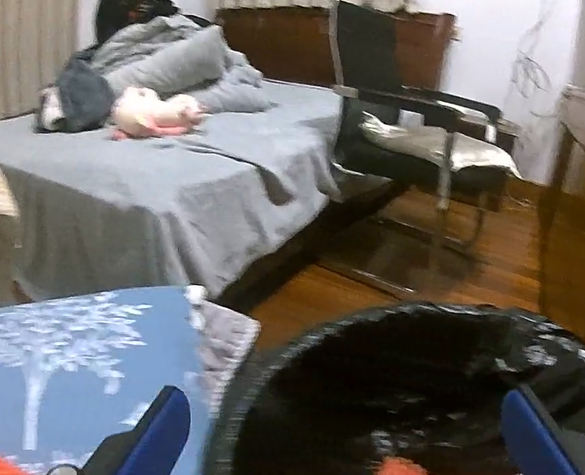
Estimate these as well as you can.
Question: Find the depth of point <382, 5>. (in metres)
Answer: roughly 2.32 meters

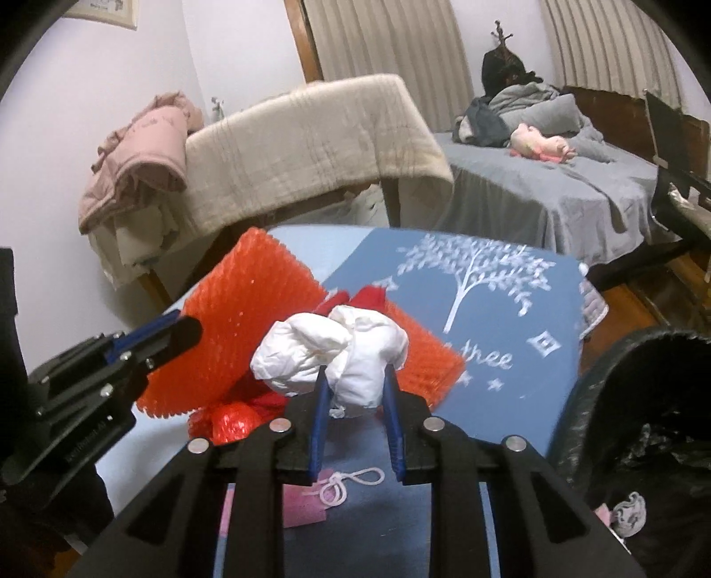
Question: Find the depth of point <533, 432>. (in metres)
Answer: roughly 0.15 meters

